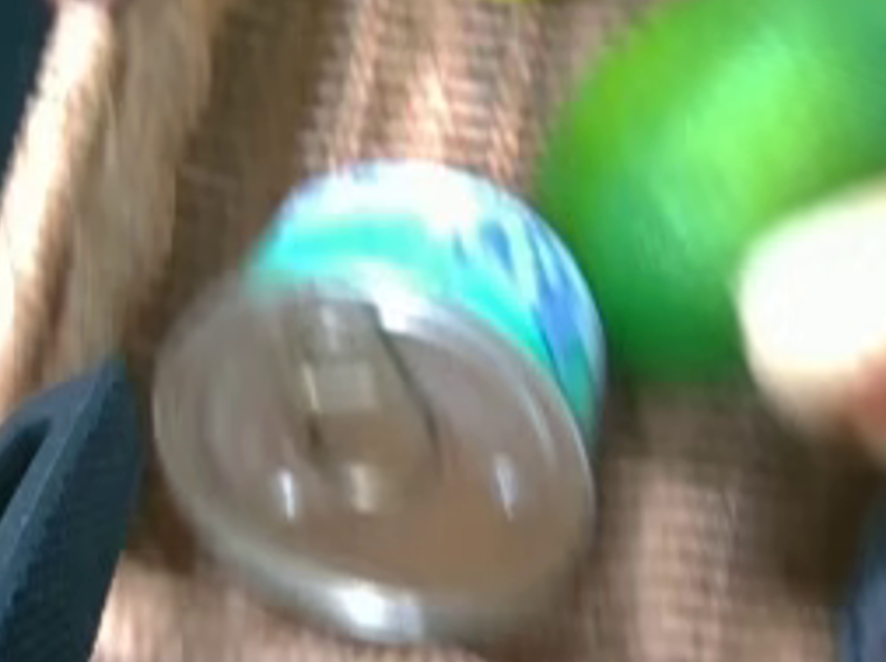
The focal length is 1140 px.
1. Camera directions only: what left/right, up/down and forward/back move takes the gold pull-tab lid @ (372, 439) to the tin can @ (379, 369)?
Right 1 millimetre, up 9 millimetres, back 4 millimetres.
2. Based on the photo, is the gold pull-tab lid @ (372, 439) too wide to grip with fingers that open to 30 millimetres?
No.
